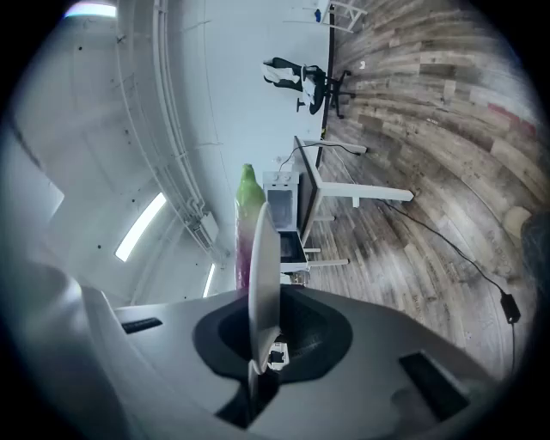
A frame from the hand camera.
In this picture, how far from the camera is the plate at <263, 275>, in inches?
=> 3 inches
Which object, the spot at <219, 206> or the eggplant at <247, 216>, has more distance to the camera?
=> the spot at <219, 206>
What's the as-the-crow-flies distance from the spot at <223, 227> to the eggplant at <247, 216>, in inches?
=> 179 inches
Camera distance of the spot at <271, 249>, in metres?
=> 0.10 metres
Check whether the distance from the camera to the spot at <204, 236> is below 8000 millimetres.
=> yes
